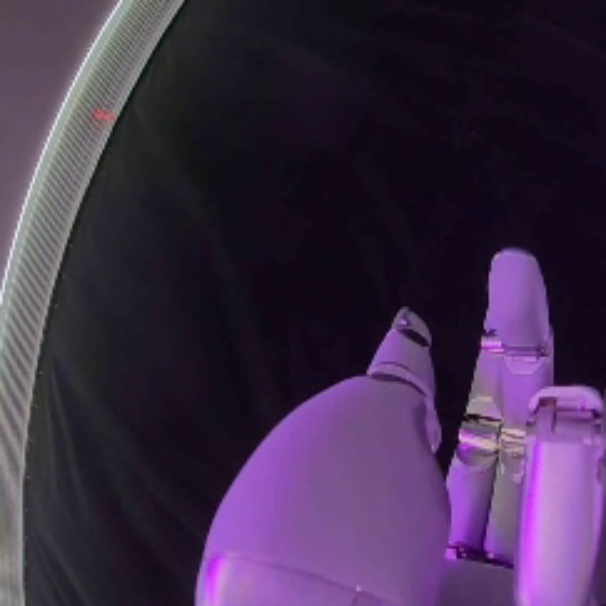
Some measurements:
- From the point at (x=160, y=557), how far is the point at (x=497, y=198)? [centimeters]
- Just about 106.3 cm.
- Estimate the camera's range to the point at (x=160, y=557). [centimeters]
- Close to 80.1 cm.
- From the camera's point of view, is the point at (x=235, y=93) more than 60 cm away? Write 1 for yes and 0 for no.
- 1
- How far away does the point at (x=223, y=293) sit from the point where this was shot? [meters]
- Looks like 0.830 m.
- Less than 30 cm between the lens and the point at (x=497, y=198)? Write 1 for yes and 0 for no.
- 0
